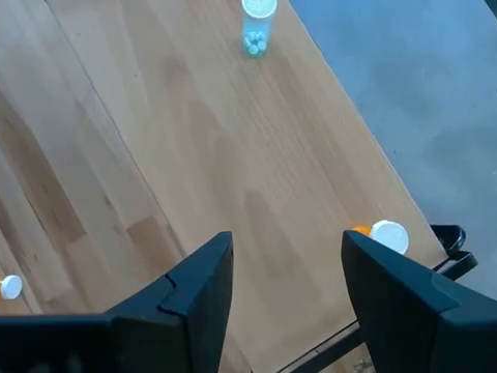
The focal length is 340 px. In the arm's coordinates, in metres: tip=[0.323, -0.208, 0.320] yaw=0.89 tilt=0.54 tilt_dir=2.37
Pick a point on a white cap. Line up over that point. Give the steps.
White cap: at (389, 233)
Going straight down, the gripper lands at: (263, 246)
Gap right in the image: about 0.091 m
Gap up in the image: about 0.010 m
Image right, in the arm's axes = (cos(yaw), sin(yaw)) = (cos(0.89), sin(0.89)) = (0.629, 0.777)
Image up, in the arm's axes = (-sin(yaw), cos(yaw)) = (-0.777, 0.629)
Move = gap right * image right + gap up * image up = 0.091 * (0.629, 0.777) + 0.010 * (-0.777, 0.629) = (0.049, 0.077) m
Goal = tip + move = (0.323, -0.208) + (0.049, 0.077) = (0.372, -0.131) m
Length of the move = sqrt(0.049^2 + 0.077^2) = 0.091 m
Lined up before the move (within 0.02 m)? 0.091 >= 0.02, so no
